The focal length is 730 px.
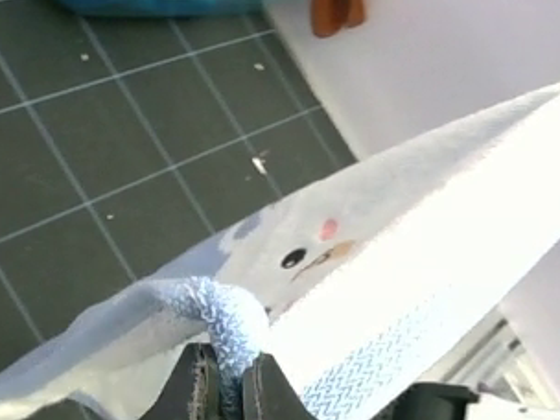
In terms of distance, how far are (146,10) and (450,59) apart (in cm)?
34.1

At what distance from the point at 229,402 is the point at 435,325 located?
0.278 ft

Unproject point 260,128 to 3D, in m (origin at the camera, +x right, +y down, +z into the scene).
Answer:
(-0.022, -0.089, 0.813)

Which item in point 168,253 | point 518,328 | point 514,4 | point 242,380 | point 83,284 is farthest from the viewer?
point 518,328

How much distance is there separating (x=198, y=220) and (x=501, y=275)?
1.710ft

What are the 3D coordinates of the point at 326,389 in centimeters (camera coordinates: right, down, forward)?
(1.1, 4.2, 16.6)

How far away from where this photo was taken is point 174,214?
0.700 metres

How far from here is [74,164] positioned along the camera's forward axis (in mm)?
661

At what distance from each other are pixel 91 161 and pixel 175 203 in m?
0.090

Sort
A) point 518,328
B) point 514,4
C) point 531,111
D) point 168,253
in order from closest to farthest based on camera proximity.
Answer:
point 531,111
point 168,253
point 514,4
point 518,328

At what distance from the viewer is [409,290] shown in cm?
19.0

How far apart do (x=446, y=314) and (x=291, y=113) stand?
2.203 feet

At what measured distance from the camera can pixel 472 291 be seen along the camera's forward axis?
20.4cm

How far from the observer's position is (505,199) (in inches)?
8.59

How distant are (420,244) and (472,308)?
1.00 inches

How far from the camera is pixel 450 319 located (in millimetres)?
197

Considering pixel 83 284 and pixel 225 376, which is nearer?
pixel 225 376

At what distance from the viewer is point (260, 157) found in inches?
31.29

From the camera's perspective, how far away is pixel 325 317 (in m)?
0.171

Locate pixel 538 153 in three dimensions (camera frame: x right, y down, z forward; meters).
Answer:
(0.082, -0.017, 0.236)

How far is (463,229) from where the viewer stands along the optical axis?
205mm
